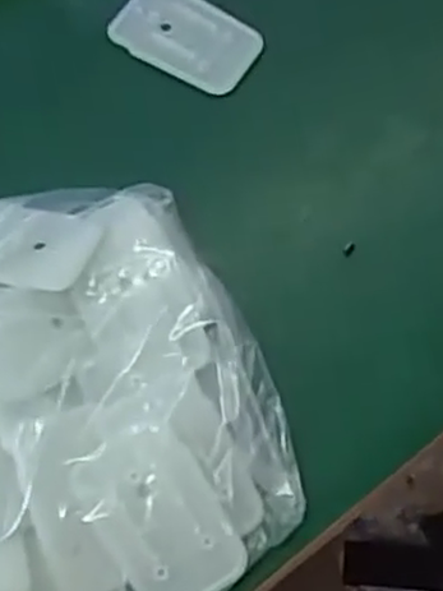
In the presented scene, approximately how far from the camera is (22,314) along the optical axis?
0.340m

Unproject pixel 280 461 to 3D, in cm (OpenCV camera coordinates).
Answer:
(2.3, 6.6, 34.0)

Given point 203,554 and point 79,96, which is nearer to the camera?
point 203,554

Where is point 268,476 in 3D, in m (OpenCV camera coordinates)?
(0.018, 0.071, 0.333)

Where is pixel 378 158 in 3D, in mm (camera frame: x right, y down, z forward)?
(97, -84, 538)

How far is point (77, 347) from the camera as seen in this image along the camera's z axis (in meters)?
0.343

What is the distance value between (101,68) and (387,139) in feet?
0.569

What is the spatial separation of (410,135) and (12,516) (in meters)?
0.333

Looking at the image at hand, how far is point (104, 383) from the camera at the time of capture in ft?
1.118

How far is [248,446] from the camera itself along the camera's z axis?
0.333m

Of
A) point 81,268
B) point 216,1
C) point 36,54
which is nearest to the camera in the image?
point 81,268

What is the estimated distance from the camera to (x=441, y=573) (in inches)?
17.20

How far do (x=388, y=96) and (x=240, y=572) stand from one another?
0.961 ft

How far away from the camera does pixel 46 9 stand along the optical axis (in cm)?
45.6

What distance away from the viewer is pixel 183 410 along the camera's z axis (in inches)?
13.13

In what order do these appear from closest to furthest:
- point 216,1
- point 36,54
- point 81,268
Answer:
point 81,268
point 216,1
point 36,54

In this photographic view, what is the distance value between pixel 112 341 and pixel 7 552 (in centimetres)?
9.1

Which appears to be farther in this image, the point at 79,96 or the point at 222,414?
the point at 79,96

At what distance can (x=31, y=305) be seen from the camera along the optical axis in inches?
13.54

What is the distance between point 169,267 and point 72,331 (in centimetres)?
4.8

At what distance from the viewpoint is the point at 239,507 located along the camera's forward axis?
335 mm

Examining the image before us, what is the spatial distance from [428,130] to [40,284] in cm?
27.5

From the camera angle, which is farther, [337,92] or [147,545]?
[337,92]
